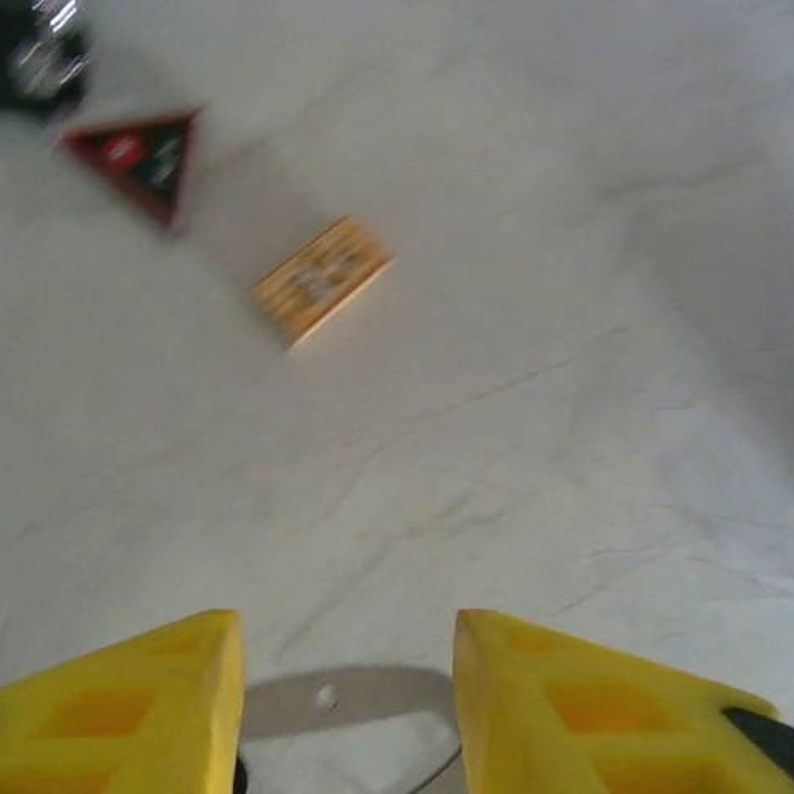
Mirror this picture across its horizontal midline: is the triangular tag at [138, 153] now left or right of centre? left
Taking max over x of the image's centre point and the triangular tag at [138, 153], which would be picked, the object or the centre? the centre
